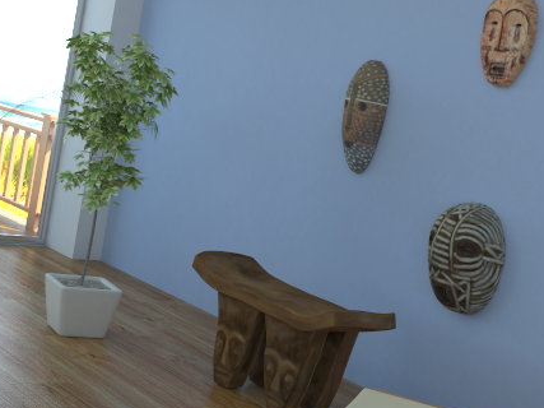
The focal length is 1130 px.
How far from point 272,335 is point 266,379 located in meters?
0.17

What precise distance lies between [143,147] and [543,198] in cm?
307

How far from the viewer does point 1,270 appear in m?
6.36

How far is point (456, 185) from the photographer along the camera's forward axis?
4854 millimetres

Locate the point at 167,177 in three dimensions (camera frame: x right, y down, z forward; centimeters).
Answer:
(-62, -16, 666)

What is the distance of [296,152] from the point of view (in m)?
5.73

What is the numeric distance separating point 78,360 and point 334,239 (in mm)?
1370

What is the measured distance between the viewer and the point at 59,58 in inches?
285

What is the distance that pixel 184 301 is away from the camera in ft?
21.0

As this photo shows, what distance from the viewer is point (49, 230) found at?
290 inches

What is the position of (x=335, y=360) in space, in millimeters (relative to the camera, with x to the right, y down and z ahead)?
(250, 610, 4534)

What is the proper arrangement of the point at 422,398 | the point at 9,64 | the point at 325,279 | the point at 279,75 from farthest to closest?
the point at 9,64 > the point at 279,75 > the point at 325,279 > the point at 422,398

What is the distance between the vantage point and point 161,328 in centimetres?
567

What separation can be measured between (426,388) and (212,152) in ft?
6.62

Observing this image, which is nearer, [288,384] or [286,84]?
[288,384]

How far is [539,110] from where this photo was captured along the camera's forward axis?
14.8ft

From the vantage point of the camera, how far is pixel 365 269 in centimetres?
527

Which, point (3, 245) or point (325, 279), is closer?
point (325, 279)

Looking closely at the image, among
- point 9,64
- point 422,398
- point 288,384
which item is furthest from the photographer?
point 9,64

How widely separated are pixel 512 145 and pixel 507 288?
1.89 ft

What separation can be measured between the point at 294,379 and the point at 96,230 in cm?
300

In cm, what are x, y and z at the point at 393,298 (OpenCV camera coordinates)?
(54, 42, 511)

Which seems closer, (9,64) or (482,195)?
(482,195)
